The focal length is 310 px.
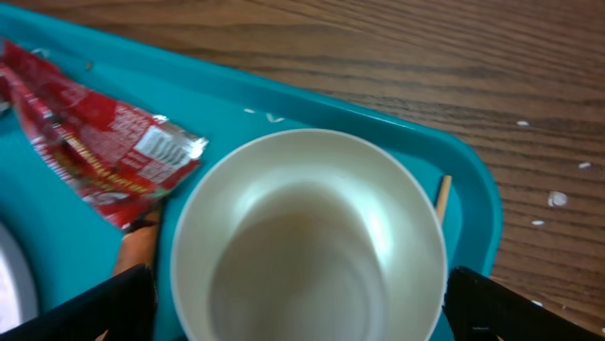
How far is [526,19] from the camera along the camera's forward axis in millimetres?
181

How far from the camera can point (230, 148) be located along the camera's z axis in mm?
183

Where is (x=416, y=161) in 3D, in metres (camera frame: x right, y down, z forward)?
(0.068, -0.004, 0.177)

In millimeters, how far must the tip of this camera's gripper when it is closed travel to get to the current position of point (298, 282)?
77

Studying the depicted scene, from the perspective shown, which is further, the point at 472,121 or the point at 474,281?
the point at 472,121

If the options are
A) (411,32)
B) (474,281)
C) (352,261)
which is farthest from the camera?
(411,32)

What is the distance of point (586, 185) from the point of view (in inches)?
6.91

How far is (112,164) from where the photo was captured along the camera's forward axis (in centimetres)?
17.2

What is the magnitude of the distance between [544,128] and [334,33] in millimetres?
136

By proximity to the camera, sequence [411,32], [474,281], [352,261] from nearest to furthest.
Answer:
1. [474,281]
2. [352,261]
3. [411,32]

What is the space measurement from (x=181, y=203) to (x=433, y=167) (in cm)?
14.9

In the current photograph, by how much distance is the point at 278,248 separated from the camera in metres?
0.17

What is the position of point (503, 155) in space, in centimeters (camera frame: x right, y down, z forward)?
(11.9, -0.8, 17.8)

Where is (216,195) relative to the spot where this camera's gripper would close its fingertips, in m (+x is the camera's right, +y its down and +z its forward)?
(-0.039, -0.022, 0.050)

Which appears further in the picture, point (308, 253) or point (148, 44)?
point (148, 44)

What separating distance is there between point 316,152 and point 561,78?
6.18 inches

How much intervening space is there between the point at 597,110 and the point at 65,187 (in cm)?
32.0

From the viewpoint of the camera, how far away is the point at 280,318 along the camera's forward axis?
0.547 feet

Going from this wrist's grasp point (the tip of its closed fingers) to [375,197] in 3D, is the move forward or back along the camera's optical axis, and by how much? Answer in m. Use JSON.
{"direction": "forward", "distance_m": 0.054}

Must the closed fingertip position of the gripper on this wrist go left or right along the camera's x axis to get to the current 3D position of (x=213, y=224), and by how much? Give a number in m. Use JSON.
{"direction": "left", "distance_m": 0.043}

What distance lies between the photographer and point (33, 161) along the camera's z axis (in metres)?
0.19

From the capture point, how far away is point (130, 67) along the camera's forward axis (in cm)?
18.5

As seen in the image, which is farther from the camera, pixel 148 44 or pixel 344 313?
pixel 148 44

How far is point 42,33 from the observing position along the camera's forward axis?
181 millimetres

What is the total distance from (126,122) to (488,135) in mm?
215

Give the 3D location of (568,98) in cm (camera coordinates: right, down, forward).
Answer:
(15.7, -4.1, 17.8)

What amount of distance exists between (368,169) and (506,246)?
0.345ft
